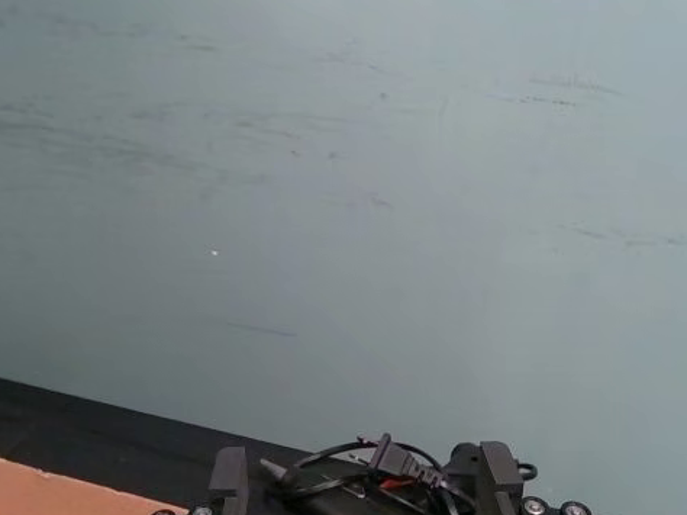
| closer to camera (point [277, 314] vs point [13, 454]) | point [13, 454] |
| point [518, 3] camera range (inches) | 23.2 |
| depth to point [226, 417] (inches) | 29.9 |
